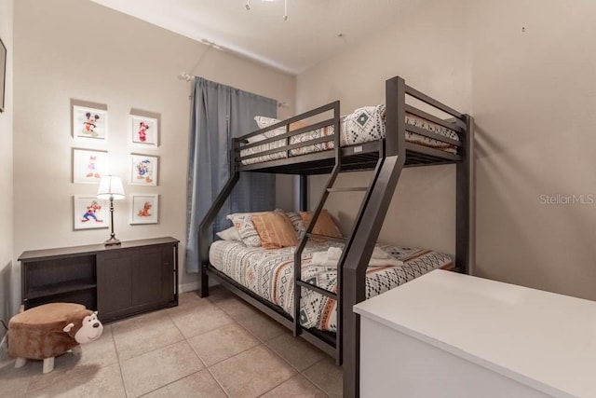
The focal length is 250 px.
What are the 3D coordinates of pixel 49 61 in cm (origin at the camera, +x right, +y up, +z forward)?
(-216, 119, 221)

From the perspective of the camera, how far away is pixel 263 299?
2014mm

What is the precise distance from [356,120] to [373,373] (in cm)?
142

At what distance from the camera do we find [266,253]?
2.23m

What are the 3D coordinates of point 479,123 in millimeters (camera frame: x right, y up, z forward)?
(1494, 622, 2102)

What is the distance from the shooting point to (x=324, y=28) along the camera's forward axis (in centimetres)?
277

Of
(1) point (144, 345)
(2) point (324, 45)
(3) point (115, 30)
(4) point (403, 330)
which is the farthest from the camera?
(2) point (324, 45)

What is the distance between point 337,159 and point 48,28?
276 cm

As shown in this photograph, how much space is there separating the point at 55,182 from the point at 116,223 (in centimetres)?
59

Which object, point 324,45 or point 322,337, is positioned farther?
point 324,45

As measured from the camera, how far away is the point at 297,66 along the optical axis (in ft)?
11.9

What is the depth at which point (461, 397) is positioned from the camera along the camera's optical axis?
0.72 m

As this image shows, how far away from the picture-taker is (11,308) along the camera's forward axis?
206 centimetres

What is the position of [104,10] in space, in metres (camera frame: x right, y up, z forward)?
(-1.86, 1.81, 2.46)

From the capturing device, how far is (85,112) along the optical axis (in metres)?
2.34

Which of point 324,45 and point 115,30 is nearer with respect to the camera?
point 115,30

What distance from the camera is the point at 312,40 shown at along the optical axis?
9.82 feet

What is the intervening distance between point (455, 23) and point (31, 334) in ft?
12.6

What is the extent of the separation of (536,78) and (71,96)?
3783 mm

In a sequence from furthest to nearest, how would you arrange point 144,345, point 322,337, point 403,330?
point 144,345
point 322,337
point 403,330

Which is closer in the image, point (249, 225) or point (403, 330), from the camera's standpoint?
point (403, 330)

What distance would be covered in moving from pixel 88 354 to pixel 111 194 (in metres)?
1.24

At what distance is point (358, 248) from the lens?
48.7 inches
